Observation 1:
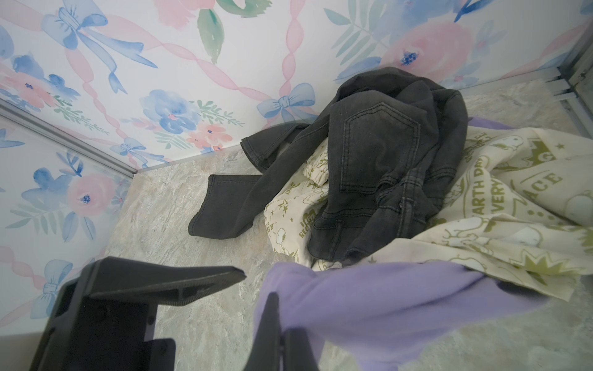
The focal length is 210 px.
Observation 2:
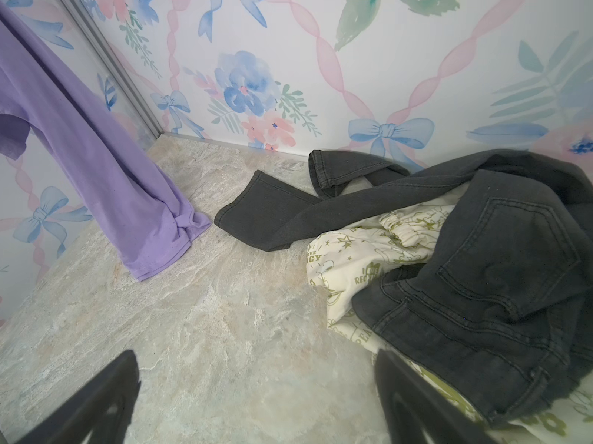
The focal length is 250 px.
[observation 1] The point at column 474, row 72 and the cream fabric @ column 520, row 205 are 14 inches apart.
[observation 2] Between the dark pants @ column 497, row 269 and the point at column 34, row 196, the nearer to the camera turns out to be the dark pants @ column 497, row 269.
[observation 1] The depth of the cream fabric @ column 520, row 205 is 7 inches.
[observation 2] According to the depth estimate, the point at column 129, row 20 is 19 inches from the camera.
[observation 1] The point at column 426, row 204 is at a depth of 9 inches.
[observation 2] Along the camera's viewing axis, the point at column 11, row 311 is 20 inches out.
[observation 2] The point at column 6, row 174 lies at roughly 18 inches from the camera.
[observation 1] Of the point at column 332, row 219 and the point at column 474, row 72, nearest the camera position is the point at column 332, row 219.
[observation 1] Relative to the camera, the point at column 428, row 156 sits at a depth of 11 inches.
